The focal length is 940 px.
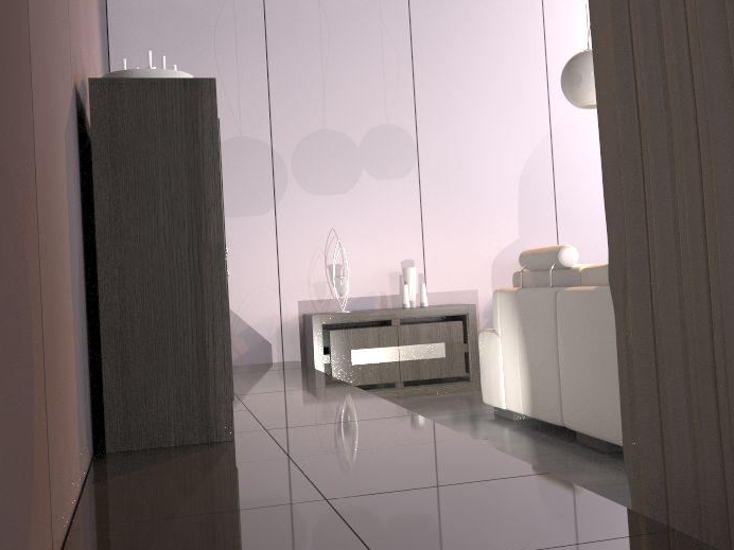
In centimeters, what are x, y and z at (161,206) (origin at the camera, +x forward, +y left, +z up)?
(275, 60, 20)

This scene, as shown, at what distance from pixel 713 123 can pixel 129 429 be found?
1.84m

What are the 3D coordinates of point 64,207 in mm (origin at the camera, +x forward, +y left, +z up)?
(2147, 683, 154)

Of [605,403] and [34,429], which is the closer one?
[34,429]

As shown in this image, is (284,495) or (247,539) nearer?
(247,539)

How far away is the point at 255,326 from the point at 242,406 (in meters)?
2.59

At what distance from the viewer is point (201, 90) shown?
2786mm

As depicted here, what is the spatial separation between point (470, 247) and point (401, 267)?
20.3 inches

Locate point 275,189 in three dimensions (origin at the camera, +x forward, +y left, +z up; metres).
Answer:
(6.20, 0.60, 0.57)

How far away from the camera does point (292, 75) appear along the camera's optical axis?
6.24 m

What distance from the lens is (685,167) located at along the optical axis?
1722 mm

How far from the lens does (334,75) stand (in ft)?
20.7

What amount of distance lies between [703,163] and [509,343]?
9.70 ft

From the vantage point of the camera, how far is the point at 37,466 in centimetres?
145

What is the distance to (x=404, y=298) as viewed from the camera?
20.0 ft

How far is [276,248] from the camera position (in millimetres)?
6192

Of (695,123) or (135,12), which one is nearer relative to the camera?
(695,123)

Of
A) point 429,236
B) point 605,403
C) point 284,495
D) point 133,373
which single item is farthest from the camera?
point 429,236

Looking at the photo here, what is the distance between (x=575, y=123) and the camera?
22.0 ft

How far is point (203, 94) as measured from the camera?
2.79 m

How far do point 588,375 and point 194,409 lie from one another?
1.70 m

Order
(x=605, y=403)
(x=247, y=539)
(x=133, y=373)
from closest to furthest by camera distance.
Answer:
(x=247, y=539) → (x=133, y=373) → (x=605, y=403)

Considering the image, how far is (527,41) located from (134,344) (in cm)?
468
